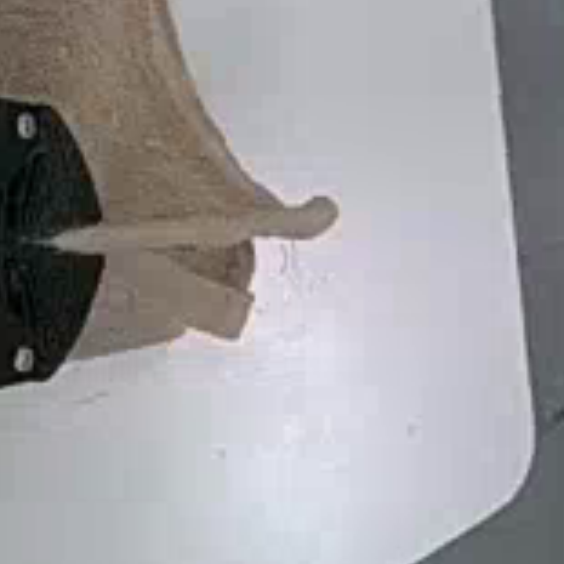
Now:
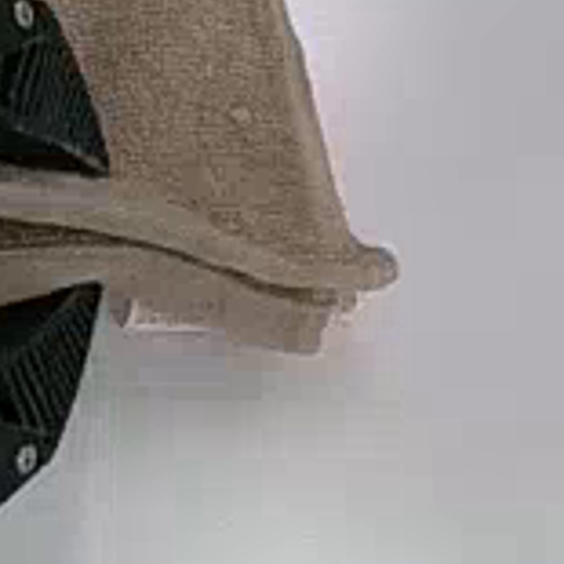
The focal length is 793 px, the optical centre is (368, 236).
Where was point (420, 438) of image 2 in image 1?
out of view
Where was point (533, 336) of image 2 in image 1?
out of view
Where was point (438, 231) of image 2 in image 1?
out of view
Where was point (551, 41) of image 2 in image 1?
out of view
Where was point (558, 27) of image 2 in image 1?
out of view
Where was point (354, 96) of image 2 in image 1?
out of view
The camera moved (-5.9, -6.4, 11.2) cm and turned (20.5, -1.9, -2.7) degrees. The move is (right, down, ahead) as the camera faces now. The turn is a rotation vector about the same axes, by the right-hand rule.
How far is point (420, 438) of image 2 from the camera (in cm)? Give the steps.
In image 1: out of view, so can't triangulate
Depth by eye ≈ 26.3 cm
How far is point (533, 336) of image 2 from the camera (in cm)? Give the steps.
In image 1: out of view, so can't triangulate
Depth by eye ≈ 31.8 cm
